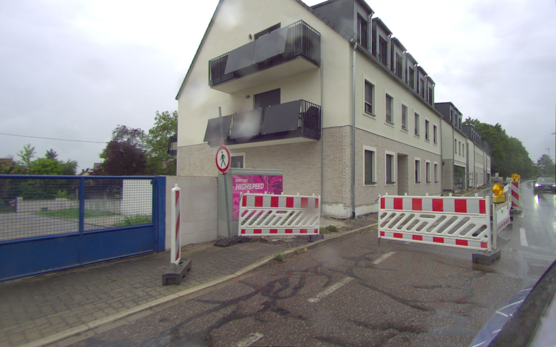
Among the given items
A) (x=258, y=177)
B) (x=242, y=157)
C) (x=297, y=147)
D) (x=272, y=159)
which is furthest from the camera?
(x=242, y=157)

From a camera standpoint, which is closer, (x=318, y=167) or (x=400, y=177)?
(x=318, y=167)

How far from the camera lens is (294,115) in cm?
1054

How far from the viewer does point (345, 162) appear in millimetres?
10795

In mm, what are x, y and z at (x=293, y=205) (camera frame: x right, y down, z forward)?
(463, 831, 7045)

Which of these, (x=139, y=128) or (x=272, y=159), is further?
(x=139, y=128)

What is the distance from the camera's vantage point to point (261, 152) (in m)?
13.7

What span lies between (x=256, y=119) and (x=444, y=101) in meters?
25.0

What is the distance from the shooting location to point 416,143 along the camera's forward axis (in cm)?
1749

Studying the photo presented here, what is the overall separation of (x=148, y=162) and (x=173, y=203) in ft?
126

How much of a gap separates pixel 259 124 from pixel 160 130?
34383 millimetres

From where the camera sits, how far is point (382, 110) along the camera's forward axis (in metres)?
13.3

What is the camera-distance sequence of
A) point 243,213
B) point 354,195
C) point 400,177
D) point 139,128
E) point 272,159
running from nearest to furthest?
point 243,213 < point 354,195 < point 272,159 < point 400,177 < point 139,128

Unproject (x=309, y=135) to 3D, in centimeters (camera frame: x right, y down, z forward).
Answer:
(137, -130, 1109)

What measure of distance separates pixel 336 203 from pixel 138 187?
7.39 metres

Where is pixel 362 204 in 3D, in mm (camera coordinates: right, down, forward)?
(3494, 1322, 11454)

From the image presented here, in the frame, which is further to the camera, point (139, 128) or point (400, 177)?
point (139, 128)

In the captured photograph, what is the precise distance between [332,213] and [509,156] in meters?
81.1

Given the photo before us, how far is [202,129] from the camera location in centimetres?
1696

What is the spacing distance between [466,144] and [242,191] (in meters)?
35.0

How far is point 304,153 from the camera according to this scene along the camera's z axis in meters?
12.0

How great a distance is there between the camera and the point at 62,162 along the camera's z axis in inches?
1810

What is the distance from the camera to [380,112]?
1323 centimetres
